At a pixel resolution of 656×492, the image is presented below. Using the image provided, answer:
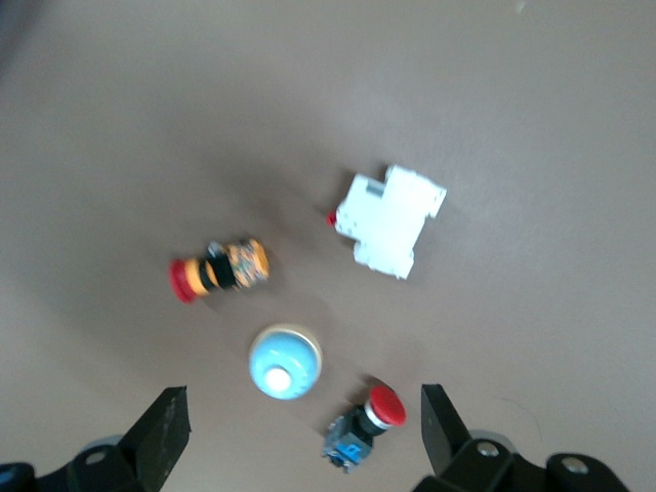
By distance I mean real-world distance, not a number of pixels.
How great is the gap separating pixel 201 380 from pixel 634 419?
0.398 m

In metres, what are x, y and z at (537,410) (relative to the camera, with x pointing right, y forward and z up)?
(0.189, 0.358, -0.149)

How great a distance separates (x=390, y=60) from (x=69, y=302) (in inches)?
14.12

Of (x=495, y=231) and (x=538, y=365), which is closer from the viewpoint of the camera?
(x=495, y=231)

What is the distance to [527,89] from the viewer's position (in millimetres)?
301

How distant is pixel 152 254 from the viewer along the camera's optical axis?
354mm

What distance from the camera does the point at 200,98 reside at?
32.1 cm

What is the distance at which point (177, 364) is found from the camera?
377mm

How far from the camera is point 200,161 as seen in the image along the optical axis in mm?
332

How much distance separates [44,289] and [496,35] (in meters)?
0.447

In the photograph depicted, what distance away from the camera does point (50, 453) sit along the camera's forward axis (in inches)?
16.23

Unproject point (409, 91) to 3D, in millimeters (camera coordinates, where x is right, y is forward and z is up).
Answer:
(61, 307, 121)

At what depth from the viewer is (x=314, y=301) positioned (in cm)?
35.2

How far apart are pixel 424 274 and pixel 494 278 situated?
58mm

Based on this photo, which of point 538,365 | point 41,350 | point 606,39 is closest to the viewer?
point 606,39

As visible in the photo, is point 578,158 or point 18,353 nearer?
point 578,158

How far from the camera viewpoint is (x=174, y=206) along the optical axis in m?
0.343

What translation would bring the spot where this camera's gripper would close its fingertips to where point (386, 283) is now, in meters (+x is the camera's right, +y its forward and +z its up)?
(0.060, 0.179, 0.029)

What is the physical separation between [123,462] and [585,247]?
0.348 m

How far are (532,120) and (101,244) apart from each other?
0.379 metres

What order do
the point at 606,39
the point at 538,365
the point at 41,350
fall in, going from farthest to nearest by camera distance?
the point at 41,350 > the point at 538,365 > the point at 606,39

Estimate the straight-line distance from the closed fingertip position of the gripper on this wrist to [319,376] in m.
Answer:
0.213

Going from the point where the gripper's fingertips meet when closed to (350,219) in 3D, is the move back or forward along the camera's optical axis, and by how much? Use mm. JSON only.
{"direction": "forward", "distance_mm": 135}

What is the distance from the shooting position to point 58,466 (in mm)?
415

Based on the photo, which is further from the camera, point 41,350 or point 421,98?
point 41,350

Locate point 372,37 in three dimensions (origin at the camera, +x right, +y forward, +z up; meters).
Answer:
(0.032, 0.301, 0.160)

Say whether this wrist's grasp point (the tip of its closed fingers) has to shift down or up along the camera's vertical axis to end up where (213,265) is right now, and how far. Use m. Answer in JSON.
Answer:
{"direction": "up", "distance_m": 0.045}
